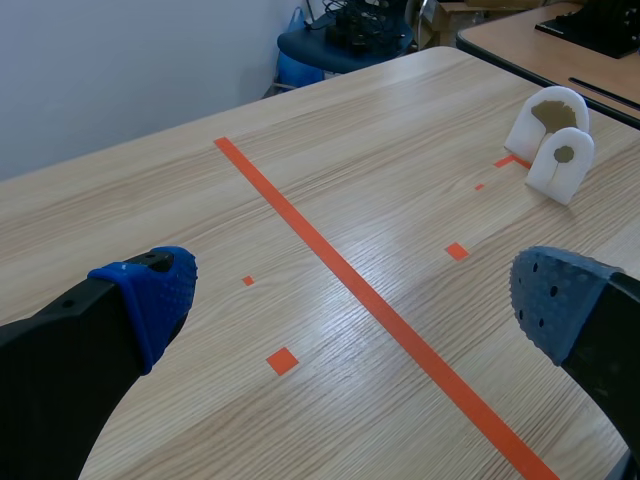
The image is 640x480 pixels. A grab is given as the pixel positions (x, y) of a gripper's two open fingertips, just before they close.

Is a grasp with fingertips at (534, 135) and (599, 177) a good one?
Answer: Yes

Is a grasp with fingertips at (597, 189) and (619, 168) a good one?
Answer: No

